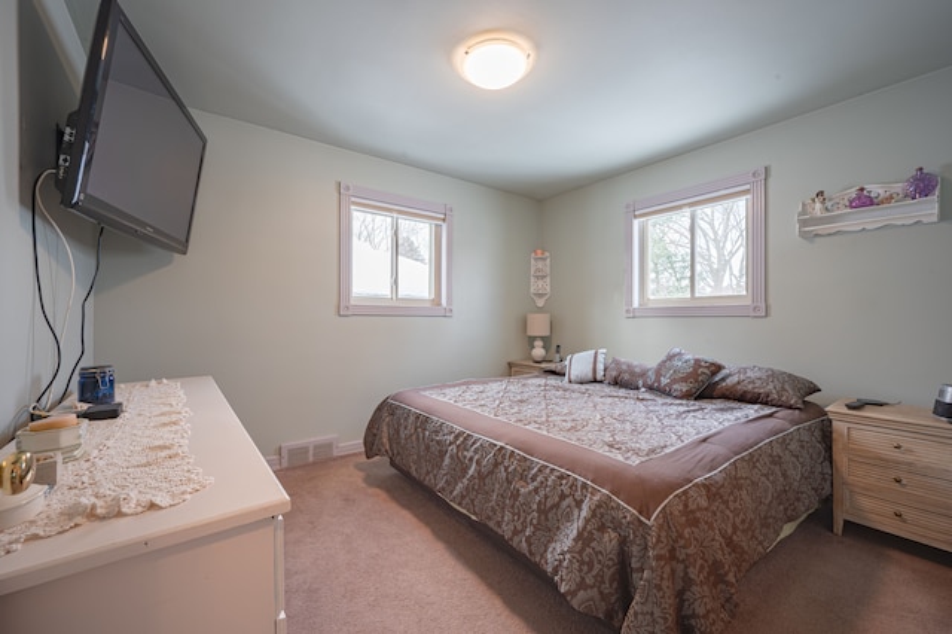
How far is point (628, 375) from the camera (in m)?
3.087
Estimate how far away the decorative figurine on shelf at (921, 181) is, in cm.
223.8
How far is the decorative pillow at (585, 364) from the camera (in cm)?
328.9
